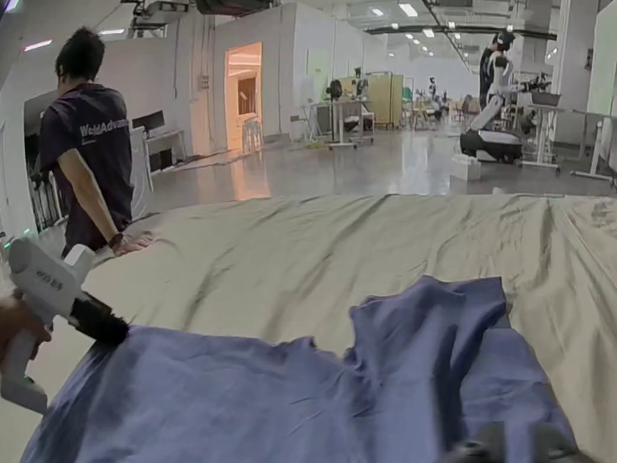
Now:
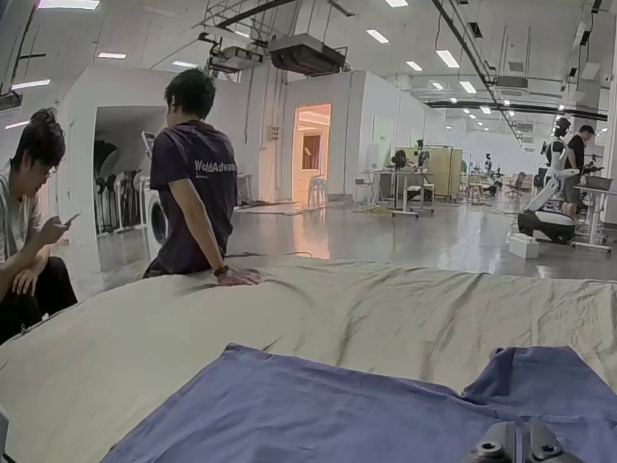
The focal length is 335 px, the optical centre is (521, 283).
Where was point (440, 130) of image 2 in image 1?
[381, 58]
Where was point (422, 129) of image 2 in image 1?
[361, 57]
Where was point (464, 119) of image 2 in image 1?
[406, 45]
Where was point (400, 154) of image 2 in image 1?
[336, 84]
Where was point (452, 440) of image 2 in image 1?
[276, 444]
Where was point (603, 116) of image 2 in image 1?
[553, 36]
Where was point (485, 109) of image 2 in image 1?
[429, 33]
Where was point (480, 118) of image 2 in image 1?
[424, 43]
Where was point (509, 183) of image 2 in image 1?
[455, 107]
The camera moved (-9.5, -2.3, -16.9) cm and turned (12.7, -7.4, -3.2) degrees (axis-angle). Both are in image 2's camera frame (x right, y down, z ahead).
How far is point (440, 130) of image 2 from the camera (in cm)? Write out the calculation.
Same point in image 1: (381, 58)
Lens distortion: too large to triangulate
Depth ≈ 676.4 cm
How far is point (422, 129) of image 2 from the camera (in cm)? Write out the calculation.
Same point in image 1: (361, 57)
Lens distortion: too large to triangulate
Depth ≈ 675.7 cm
